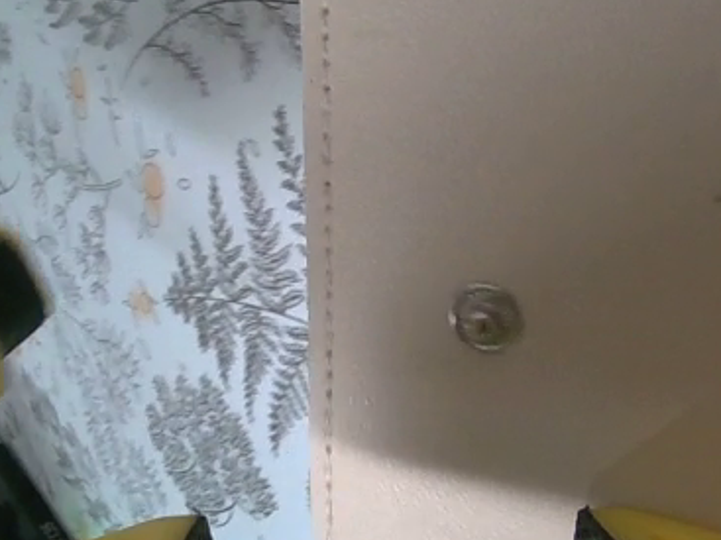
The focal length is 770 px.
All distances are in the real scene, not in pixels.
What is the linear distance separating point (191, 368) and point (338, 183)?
0.16 metres

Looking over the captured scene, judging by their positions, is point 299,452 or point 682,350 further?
point 299,452

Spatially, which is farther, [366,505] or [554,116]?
[366,505]

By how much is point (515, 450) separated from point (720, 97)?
0.05 metres

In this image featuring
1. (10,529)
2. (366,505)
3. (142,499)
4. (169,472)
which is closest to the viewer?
(366,505)

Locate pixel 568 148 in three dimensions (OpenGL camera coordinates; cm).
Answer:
(2.2, 1.3, -8.2)

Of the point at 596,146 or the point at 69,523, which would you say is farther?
the point at 69,523

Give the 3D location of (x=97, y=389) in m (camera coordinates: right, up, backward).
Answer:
(-0.103, -0.047, -0.303)

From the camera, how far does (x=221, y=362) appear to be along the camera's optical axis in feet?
0.73

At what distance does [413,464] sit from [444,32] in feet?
0.18

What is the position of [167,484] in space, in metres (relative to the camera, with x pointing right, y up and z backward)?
(-0.066, -0.074, -0.268)

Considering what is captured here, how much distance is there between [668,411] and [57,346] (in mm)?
297

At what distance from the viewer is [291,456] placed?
20.4 cm

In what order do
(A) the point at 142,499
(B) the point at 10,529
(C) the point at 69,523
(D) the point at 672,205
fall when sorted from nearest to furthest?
(D) the point at 672,205 → (A) the point at 142,499 → (C) the point at 69,523 → (B) the point at 10,529

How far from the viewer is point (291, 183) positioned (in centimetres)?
18.2

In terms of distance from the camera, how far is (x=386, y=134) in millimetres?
92

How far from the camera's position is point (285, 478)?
0.685 ft

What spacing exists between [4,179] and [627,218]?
324mm

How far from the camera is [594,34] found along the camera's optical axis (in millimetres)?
77

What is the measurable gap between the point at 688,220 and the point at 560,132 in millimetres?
16

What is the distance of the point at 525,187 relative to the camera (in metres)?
0.09

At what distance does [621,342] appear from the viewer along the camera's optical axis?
8.4 centimetres

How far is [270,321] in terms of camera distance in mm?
200
